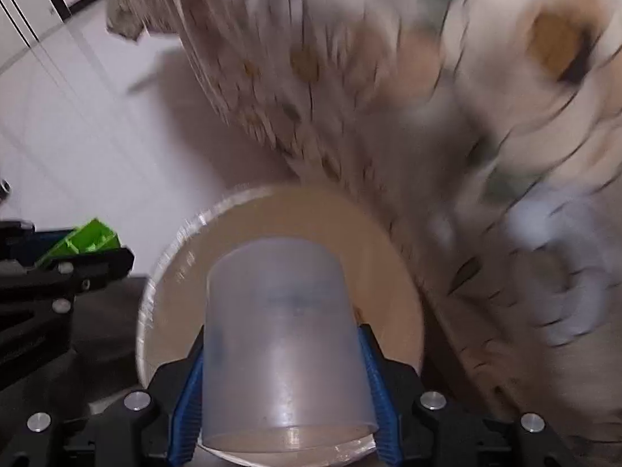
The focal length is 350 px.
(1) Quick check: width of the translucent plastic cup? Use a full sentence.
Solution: To fit around the translucent plastic cup, the fingers should spread 4.3 cm.
